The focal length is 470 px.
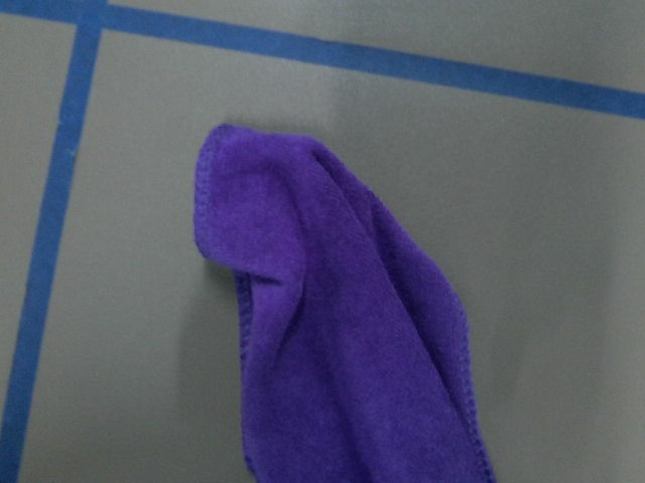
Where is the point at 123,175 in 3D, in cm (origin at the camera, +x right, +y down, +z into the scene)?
(-7.7, -2.5, 17.8)

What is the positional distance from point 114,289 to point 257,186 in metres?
0.071

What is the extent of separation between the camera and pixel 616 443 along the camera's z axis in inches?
6.94

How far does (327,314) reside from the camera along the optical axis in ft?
0.528

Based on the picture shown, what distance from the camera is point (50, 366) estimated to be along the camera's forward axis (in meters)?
0.178

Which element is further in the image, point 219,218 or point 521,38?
point 521,38

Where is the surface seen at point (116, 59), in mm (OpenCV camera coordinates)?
(-80, -69, 179)

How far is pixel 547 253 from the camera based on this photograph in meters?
0.177

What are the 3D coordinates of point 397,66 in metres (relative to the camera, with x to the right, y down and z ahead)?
(0.028, -0.066, 0.177)

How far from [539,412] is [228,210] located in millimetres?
138

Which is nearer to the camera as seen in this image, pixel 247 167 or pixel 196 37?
pixel 247 167

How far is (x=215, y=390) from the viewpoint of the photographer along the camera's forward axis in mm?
177

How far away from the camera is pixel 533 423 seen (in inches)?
6.94

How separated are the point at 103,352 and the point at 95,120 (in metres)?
0.089

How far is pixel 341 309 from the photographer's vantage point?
0.160 metres

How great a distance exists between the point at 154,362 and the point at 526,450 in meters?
0.145

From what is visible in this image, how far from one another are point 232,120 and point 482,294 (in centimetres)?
11.6

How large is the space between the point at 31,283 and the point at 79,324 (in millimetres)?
24

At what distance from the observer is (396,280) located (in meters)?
0.169

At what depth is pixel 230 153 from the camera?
6.18 inches
